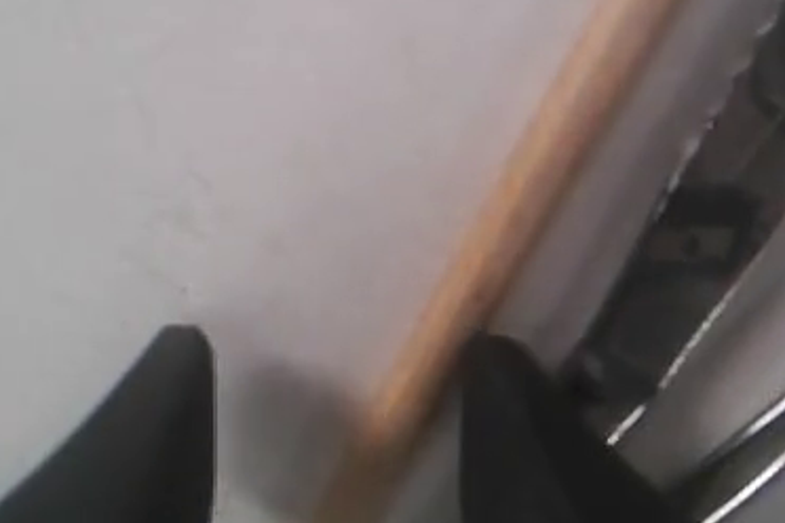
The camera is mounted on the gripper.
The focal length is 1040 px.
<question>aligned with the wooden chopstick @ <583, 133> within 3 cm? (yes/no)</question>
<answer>No</answer>
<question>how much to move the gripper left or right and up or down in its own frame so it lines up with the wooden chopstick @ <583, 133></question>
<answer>3.0 cm to the right, 3.4 cm up</answer>
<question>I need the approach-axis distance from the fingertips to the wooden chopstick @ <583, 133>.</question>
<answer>2.0 cm</answer>
